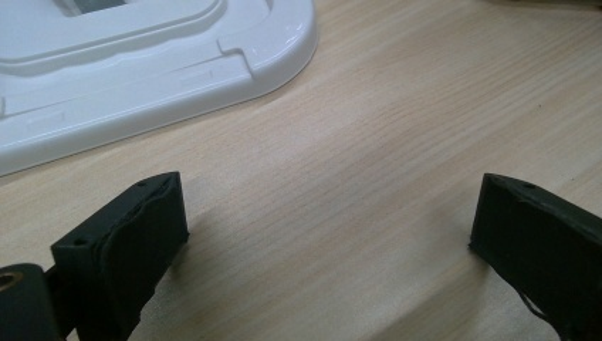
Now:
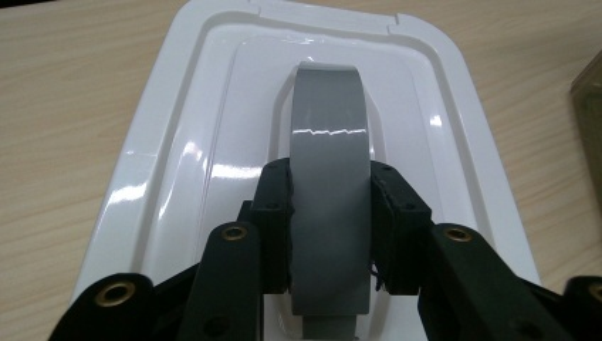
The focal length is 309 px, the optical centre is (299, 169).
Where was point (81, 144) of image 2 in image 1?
out of view
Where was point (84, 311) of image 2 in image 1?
on the gripper
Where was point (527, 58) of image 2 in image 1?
out of view
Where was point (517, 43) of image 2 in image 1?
out of view
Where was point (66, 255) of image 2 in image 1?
out of view
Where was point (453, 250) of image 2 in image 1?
on the gripper
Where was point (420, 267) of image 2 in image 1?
on the gripper
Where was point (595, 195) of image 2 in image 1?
out of view
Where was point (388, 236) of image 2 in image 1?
on the gripper
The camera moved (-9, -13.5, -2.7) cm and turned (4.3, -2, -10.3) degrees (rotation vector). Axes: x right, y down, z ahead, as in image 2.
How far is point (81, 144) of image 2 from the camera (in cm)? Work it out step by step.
In image 1: out of view, so can't triangulate
Depth ≈ 21.3 cm
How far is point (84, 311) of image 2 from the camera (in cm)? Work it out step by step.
In image 1: it moves with the camera, so can't triangulate
Depth ≈ 5.2 cm
